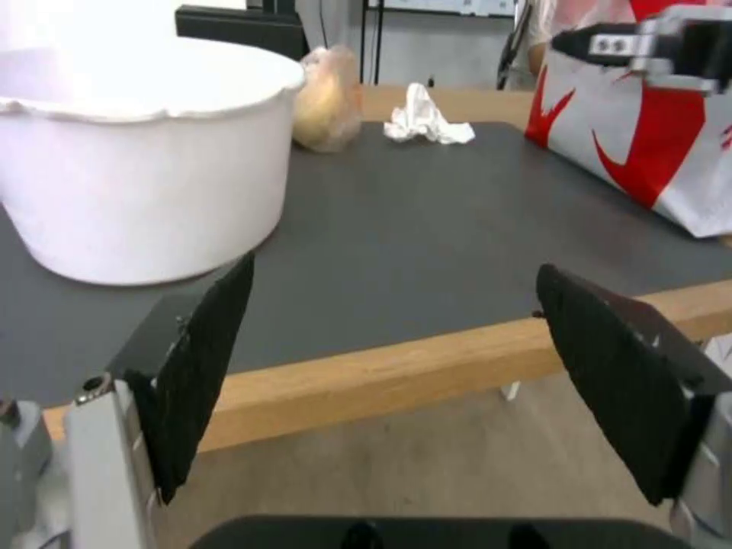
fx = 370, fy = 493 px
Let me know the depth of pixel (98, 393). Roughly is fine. It's about 7 cm away.
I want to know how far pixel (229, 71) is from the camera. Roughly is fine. I'd say 35 cm.
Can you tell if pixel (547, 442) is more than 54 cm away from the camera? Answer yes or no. yes
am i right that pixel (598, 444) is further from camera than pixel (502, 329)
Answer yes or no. yes
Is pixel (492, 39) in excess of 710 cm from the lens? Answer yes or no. no
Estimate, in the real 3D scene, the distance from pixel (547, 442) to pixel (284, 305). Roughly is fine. Around 126 cm, point to point.
